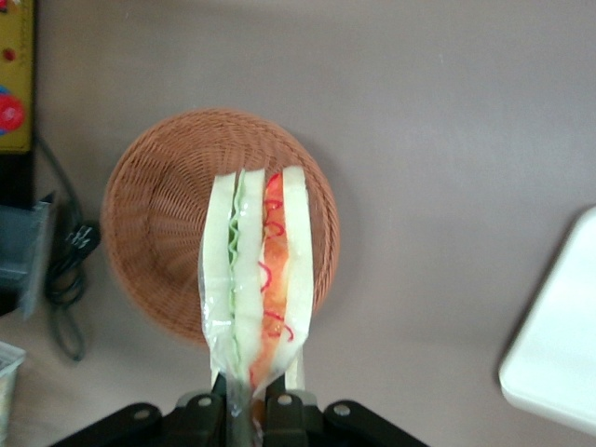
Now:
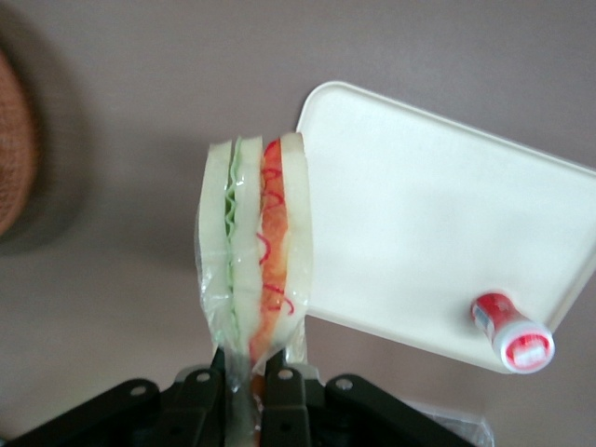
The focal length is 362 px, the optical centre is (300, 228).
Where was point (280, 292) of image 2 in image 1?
moved
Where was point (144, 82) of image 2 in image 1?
[422, 202]
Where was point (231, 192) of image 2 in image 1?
moved
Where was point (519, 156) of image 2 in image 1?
out of view
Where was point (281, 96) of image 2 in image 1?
[552, 218]
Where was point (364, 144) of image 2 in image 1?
out of view
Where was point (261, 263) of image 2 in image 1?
moved
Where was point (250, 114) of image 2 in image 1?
[519, 232]
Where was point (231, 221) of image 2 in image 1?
moved
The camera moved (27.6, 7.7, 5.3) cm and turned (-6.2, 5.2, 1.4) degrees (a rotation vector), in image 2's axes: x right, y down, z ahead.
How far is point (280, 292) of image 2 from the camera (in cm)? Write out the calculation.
Same point in image 1: it moved, so can't triangulate
Depth ≈ 12.9 cm
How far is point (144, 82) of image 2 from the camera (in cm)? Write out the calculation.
Same point in image 1: (422, 202)
Lens distortion: small
Corrected for the turn = (422, 202) rotated by (6.2, -5.2, -1.4) degrees = (387, 161)
Shift in x = 387 - 144 = 243 px
Pixels from centre = 387 - 300 = 87 px
Depth = (focal length × move right - pixels from centre × move ahead) / shift = (362 × 27.6 - 87 × 5.3) / 243 = (9991.2 - 461.1) / 243 = 9530.1 / 243 = 39.2 cm
